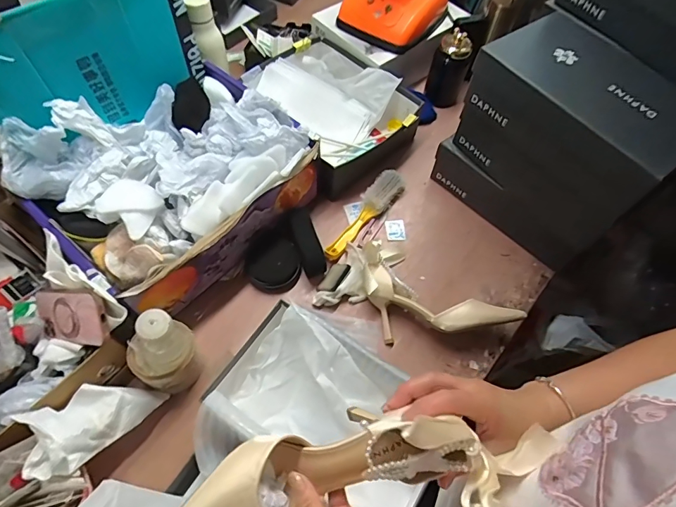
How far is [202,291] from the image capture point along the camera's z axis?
0.705m

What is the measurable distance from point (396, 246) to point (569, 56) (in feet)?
1.301

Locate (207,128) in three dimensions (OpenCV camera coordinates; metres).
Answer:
(-0.209, -0.200, 0.670)

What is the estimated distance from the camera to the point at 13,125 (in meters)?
0.590

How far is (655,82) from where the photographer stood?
57.1 cm

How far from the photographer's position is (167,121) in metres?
0.681

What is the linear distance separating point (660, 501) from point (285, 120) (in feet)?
2.177

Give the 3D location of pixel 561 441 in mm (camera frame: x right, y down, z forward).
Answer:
(187, 158, 351)

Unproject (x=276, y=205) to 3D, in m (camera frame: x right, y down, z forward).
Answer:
(-0.105, -0.082, 0.712)

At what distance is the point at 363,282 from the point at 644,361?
40.2cm

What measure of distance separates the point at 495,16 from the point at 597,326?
2.349 feet

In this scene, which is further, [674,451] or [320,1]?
[320,1]

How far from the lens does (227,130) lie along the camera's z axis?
672 mm

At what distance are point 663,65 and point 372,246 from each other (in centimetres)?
47.2

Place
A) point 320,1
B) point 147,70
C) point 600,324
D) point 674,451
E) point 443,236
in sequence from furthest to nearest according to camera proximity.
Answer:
point 320,1
point 600,324
point 443,236
point 147,70
point 674,451

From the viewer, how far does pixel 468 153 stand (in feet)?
2.485

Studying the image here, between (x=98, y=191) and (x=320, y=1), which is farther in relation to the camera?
(x=320, y=1)

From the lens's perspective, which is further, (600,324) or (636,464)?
(600,324)

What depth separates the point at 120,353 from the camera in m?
0.602

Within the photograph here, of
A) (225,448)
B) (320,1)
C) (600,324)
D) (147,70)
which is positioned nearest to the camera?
(225,448)

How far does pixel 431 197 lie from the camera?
0.838 m

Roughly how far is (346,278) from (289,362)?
17.1cm

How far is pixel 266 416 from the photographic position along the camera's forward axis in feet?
1.973
